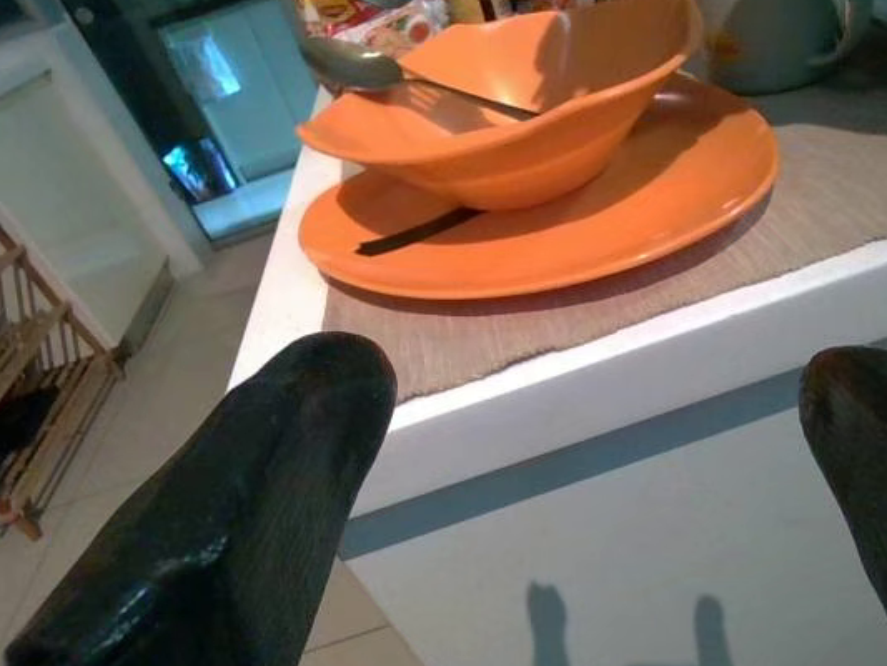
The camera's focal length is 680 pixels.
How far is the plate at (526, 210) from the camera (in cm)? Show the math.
True span ≈ 20.5 cm
Edge pixels: (323, 272), (772, 135)
Span in the image = sqrt((772 - 323)^2 + (272 - 135)^2) = 469 px
Depth = focal length * true span / span in the image = 680 * 20.5 / 469 = 29.7 cm
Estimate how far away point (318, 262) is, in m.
0.302
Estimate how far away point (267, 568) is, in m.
0.067
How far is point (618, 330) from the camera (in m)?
0.237
